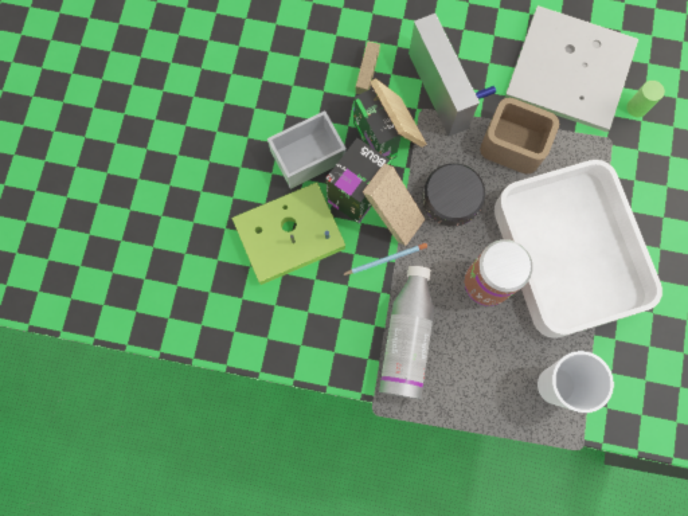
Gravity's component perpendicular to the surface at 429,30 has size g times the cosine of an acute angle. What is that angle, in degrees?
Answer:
1 degree
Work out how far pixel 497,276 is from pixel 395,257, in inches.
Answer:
7 in
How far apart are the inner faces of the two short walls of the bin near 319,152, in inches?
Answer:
3 in
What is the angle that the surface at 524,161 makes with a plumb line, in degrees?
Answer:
1 degree
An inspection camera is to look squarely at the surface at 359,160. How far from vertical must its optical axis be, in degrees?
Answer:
0 degrees
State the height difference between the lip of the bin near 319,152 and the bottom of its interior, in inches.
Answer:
2 in
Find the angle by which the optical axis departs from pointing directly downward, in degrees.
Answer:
13 degrees
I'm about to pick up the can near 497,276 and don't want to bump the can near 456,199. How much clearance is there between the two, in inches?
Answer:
2 in
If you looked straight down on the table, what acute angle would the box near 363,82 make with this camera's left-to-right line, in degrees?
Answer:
76 degrees
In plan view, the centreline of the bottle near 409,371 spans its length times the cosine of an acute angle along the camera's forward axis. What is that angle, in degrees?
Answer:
10 degrees
